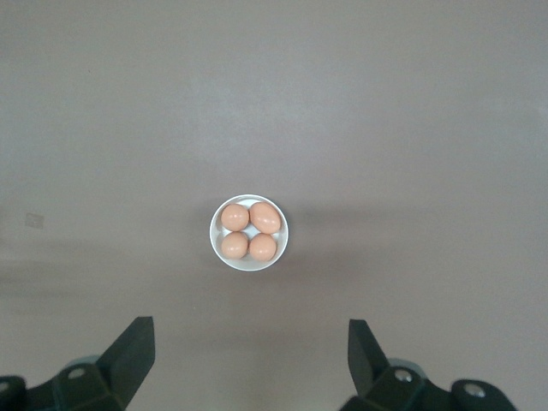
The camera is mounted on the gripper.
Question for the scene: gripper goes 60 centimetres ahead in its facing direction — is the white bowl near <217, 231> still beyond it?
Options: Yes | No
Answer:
No
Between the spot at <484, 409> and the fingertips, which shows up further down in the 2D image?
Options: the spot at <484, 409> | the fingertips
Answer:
the spot at <484, 409>
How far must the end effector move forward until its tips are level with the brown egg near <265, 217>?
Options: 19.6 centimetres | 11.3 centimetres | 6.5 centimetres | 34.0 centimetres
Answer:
34.0 centimetres
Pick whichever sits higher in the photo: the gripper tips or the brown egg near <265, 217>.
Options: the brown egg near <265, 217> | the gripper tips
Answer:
the brown egg near <265, 217>
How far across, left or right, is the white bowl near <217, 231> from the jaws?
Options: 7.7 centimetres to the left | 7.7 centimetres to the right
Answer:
7.7 centimetres to the left
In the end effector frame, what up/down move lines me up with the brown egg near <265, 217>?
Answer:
0.4 centimetres up
